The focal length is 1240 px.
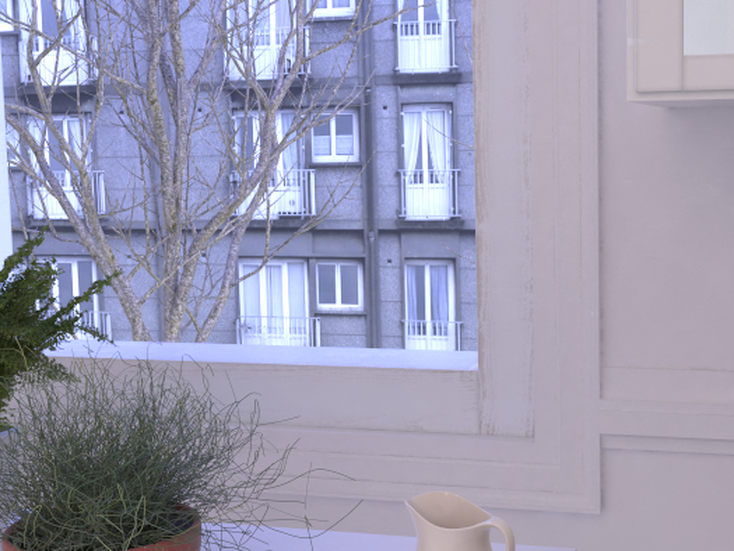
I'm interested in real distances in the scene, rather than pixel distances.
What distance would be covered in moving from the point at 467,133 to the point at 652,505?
3.61 meters

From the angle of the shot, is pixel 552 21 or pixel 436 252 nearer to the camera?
pixel 552 21

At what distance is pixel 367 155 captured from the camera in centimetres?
561

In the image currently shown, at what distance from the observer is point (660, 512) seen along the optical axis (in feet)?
6.41

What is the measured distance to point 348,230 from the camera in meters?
5.68

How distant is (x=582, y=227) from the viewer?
1.94 meters

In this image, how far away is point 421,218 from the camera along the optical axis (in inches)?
219

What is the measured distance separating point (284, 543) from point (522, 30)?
34.7 inches

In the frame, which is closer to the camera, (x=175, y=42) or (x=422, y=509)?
(x=422, y=509)

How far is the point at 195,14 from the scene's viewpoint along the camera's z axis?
229 inches

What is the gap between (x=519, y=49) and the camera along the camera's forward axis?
6.52ft

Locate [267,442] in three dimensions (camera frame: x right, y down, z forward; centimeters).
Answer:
(-17, 29, 218)

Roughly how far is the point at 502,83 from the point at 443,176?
11.5 ft

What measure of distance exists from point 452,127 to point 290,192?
0.83 m

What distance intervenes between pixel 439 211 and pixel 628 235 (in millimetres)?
3601

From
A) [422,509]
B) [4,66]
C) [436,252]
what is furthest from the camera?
[4,66]

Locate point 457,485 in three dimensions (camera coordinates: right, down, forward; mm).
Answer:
(152, 351, 2063)

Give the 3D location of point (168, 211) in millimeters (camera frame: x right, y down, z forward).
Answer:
(-647, -209, 4135)

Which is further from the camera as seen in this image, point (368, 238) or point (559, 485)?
point (368, 238)

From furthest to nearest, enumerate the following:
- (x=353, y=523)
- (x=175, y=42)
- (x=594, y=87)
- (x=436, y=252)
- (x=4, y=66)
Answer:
(x=4, y=66)
(x=436, y=252)
(x=175, y=42)
(x=353, y=523)
(x=594, y=87)

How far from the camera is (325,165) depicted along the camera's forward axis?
5.68m

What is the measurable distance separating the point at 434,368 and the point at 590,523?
0.37 m

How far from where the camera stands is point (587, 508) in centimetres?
198
